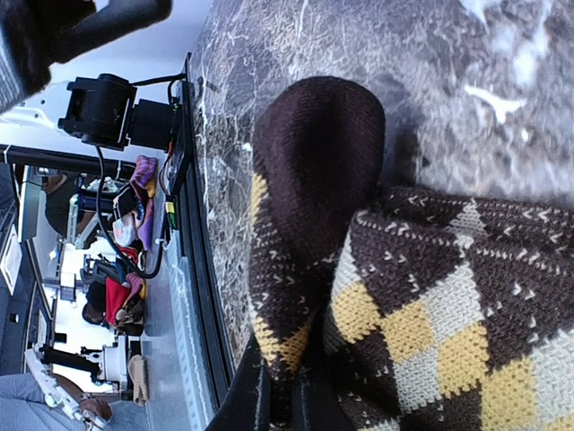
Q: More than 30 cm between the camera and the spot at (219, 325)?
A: No
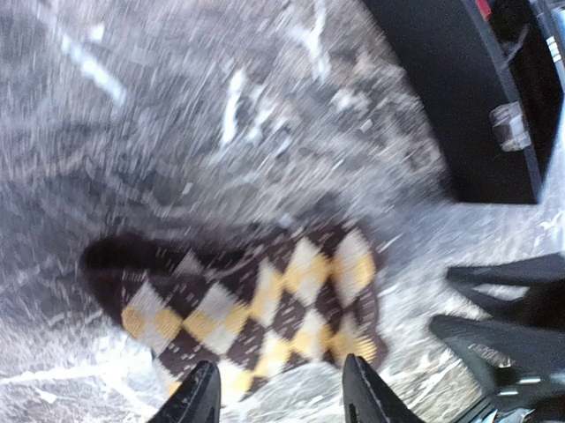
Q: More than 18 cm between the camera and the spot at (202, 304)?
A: No
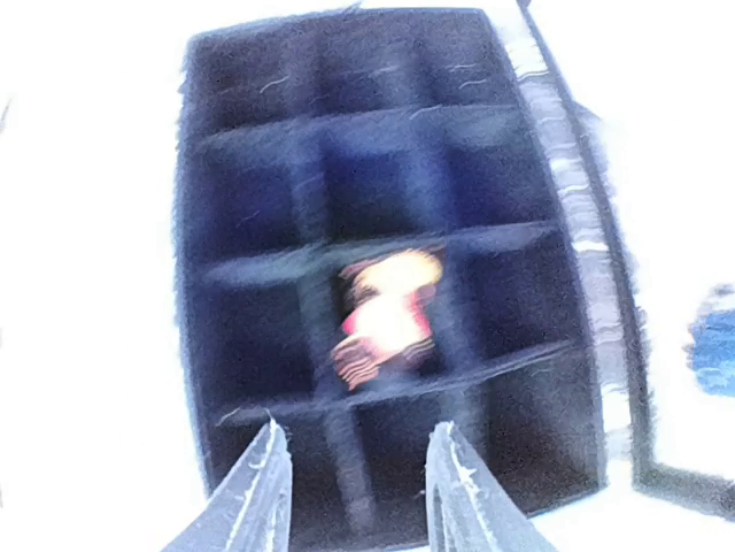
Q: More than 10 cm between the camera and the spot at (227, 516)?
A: No
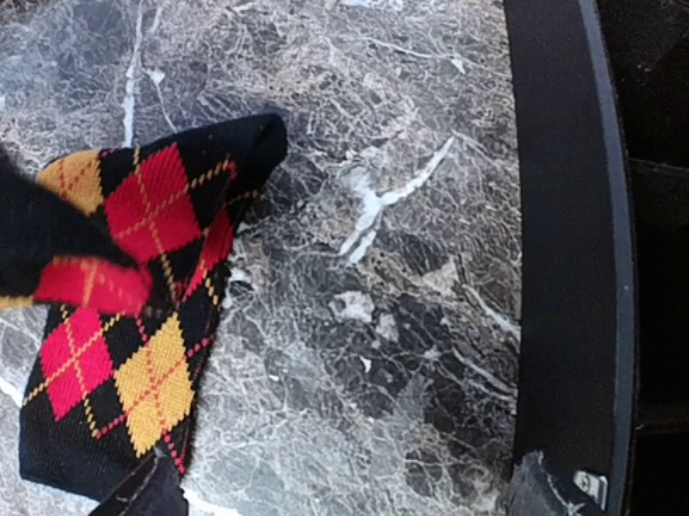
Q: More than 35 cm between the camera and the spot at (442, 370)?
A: No
